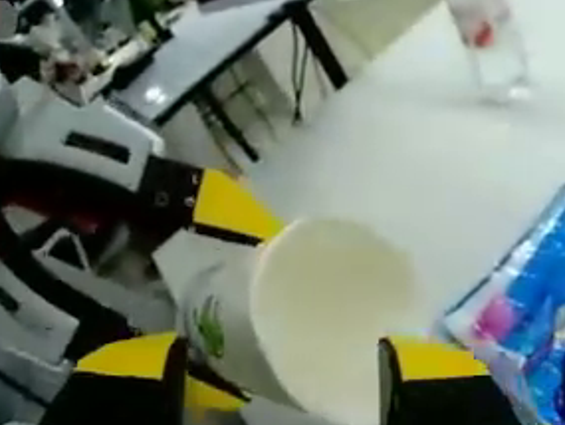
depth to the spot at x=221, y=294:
5.0 inches
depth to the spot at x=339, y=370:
4.5 inches
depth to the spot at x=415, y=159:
15.1 inches
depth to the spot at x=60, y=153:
5.5 inches
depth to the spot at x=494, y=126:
13.9 inches
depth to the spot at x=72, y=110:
5.7 inches
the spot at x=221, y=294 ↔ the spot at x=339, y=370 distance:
1.7 inches
